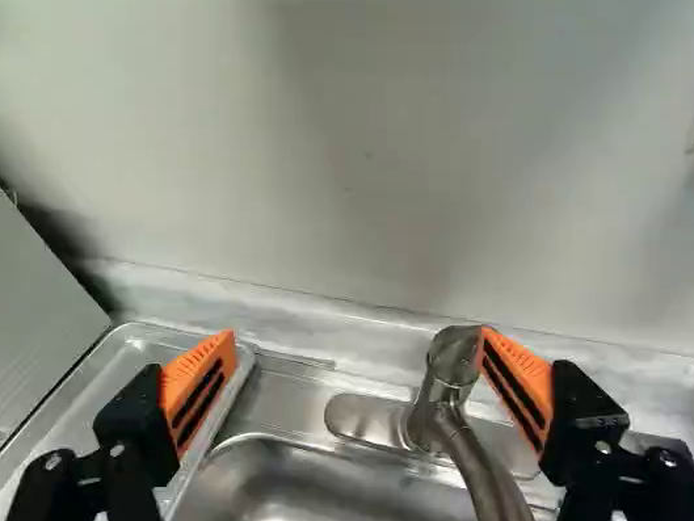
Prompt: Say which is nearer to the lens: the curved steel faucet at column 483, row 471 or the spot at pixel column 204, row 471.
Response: That would be the curved steel faucet at column 483, row 471.

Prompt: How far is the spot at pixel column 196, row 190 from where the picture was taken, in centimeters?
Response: The depth is 33.4 centimeters.

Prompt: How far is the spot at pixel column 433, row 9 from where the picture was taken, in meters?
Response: Around 0.187 meters.

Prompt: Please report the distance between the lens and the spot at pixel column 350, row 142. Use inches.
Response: Depth: 10.1 inches.

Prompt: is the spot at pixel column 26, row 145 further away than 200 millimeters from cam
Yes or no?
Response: Yes.

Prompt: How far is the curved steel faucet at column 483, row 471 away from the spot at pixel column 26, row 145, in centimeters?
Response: The distance is about 54.0 centimeters.

